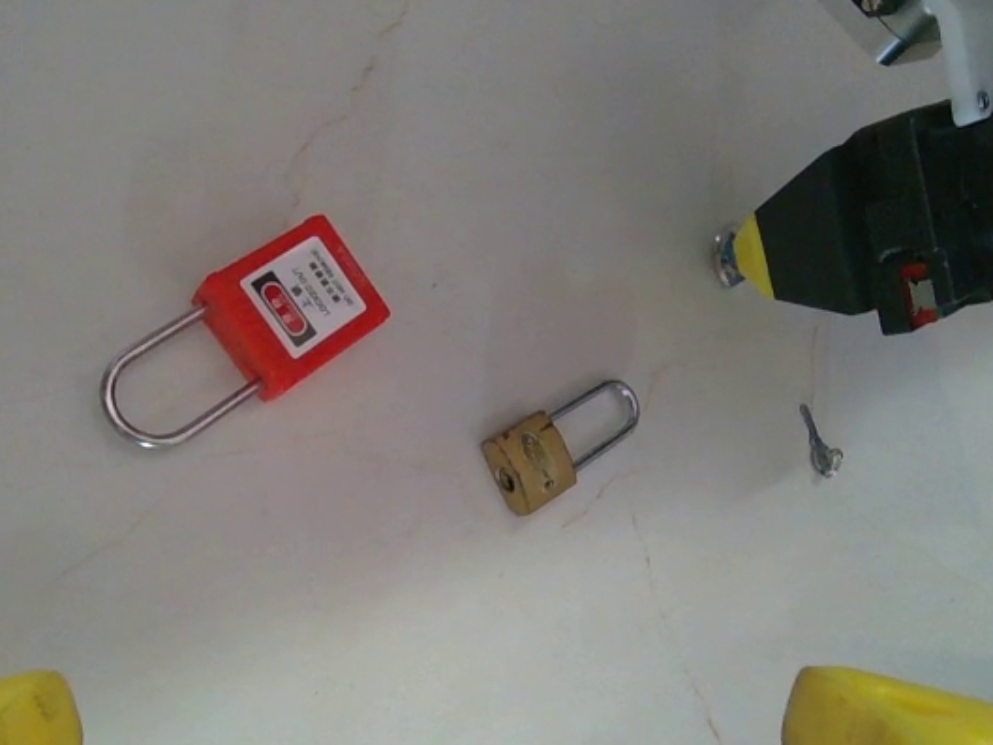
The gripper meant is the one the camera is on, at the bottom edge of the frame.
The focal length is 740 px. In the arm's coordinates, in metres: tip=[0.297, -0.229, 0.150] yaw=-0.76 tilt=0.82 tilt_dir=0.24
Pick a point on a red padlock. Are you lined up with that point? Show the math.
Red padlock: pixel (286, 314)
Spot straight below the gripper: (196, 649)
Offset right in the image ≈ 0.016 m
Offset up in the image ≈ 0.094 m
Image right, in the arm's axes = (cos(yaw), sin(yaw)) = (cos(-0.76), sin(-0.76)) = (0.725, -0.689)
Image up, in the arm's axes = (-sin(yaw), cos(yaw)) = (0.689, 0.725)
Move = offset right * image right + offset up * image up = 0.016 * (0.725, -0.689) + 0.094 * (0.689, 0.725) = (0.076, 0.057) m
Goal = tip + move = (0.297, -0.229) + (0.076, 0.057) = (0.373, -0.172) m
Distance to move = sqrt(0.076^2 + 0.057^2) = 0.095 m
Lined up (within 0.02 m)? 0.095 >= 0.02, so no
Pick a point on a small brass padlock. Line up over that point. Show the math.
Small brass padlock: pixel (539, 455)
Spot straight below the gripper: (196, 649)
Offset right in the image ≈ 0.112 m
Offset up in the image ≈ 0.061 m
Image right, in the arm's axes = (cos(yaw), sin(yaw)) = (cos(-0.76), sin(-0.76)) = (0.725, -0.689)
Image up, in the arm's axes = (-sin(yaw), cos(yaw)) = (0.689, 0.725)
Move = offset right * image right + offset up * image up = 0.112 * (0.725, -0.689) + 0.061 * (0.689, 0.725) = (0.123, -0.033) m
Goal = tip + move = (0.297, -0.229) + (0.123, -0.033) = (0.420, -0.262) m
Distance to move = sqrt(0.123^2 + (-0.033)^2) = 0.127 m
Lined up before moving (within 0.02 m)? 0.127 >= 0.02, so no
